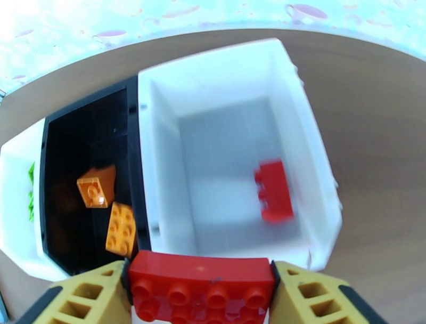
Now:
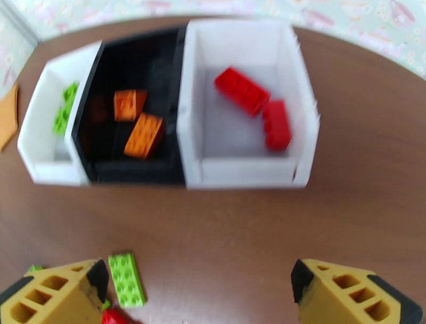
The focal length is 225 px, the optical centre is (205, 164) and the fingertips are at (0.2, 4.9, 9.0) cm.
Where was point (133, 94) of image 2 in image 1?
[96, 180]
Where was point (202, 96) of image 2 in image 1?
[181, 161]
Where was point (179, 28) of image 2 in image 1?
[127, 84]
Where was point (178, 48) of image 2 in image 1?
[131, 118]
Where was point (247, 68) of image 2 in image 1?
[231, 110]
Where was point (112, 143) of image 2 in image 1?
[91, 234]
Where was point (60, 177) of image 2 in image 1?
[49, 276]
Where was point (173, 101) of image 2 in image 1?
[140, 221]
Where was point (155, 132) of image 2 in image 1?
[134, 228]
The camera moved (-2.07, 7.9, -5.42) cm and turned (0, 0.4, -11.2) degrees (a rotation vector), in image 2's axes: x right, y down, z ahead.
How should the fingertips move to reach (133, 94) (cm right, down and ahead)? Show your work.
In image 1: (96, 180)
Lens distortion: too large to triangulate
Depth ≈ 26.0 cm
Right of the camera ≈ -9.0 cm
Down from the camera ≈ -8.8 cm
Offset = (right, down, depth) − fingertips = (-9.0, -8.8, 26.0) − (0.2, 4.9, 9.0) = (-9.2, -13.7, 17.0) cm
Between the fingers? no
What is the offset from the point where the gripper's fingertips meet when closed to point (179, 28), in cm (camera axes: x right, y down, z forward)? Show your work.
In image 1: (127, 84)
Lens distortion: too large to triangulate
Depth ≈ 22.0 cm
Right of the camera ≈ -3.0 cm
Down from the camera ≈ -15.7 cm
Offset = (right, down, depth) − fingertips = (-3.0, -15.7, 22.0) − (0.2, 4.9, 9.0) = (-3.2, -20.6, 13.0) cm
Between the fingers? no
